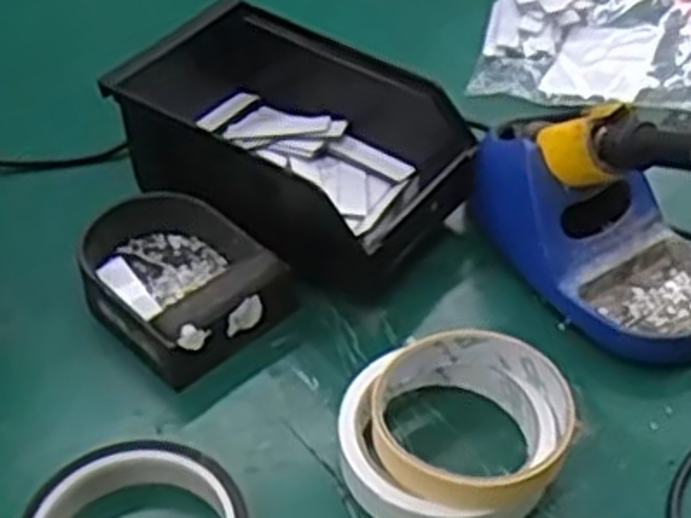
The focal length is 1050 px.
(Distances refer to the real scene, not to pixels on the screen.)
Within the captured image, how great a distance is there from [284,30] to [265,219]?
0.123 m

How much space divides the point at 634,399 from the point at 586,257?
7.4 cm

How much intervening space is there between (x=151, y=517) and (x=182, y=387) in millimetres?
64

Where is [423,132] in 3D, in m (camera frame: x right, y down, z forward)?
(0.043, -0.069, 0.578)

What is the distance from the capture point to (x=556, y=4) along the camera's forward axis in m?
0.683

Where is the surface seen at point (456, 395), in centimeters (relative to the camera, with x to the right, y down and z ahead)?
(5.2, 6.4, 48.8)

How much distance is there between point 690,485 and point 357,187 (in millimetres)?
227

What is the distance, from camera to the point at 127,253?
545 millimetres

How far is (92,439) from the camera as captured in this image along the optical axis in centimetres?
47.5

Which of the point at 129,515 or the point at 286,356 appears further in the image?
the point at 286,356

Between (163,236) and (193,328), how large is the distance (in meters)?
0.092

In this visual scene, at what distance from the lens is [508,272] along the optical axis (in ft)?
1.765

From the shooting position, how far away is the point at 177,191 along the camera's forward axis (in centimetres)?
53.9

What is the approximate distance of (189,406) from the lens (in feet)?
1.602

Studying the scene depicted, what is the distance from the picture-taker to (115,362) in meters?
0.502

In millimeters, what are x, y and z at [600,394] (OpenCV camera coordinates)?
(119, 63, 486)

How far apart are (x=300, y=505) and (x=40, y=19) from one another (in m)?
0.440

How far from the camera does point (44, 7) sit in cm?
74.3

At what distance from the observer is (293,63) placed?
2.011 feet

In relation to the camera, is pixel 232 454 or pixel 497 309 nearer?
pixel 232 454

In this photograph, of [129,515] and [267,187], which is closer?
[129,515]
